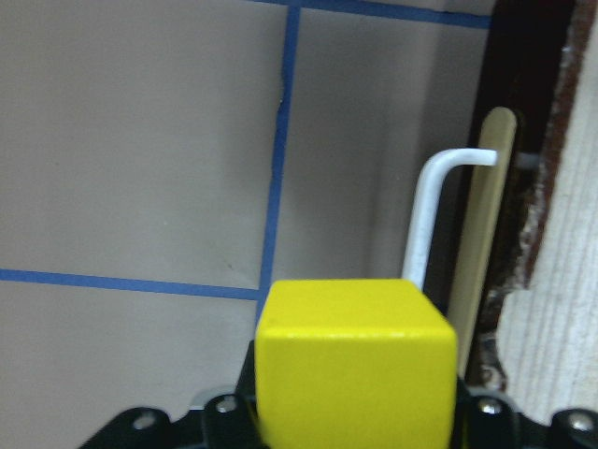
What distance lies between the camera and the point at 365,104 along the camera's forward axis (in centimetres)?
35.0

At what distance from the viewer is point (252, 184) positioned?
1.164 ft

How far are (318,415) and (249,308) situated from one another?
0.267 meters

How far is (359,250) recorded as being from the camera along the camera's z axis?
365mm

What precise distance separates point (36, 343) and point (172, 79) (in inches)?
9.77

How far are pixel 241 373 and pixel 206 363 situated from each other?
26.0 cm

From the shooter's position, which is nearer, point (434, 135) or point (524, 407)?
point (524, 407)

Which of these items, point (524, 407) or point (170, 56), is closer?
point (524, 407)

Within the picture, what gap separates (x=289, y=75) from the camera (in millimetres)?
345

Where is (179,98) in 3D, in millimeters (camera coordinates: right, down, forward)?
(-97, -101, 344)

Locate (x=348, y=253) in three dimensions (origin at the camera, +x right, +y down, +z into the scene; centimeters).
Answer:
(3.9, 2.3, 36.5)

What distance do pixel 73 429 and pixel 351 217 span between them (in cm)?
30.4

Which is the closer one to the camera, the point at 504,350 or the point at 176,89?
the point at 504,350

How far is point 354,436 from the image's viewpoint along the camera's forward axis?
10.8cm

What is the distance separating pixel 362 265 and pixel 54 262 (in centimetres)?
25.5

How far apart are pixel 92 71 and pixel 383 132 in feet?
0.773

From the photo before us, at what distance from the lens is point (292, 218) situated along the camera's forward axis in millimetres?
360

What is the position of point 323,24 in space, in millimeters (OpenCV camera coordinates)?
(17, -158, 340)

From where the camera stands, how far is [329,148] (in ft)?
1.159

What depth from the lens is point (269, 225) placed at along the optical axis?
14.17 inches

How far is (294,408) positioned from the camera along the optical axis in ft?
0.349
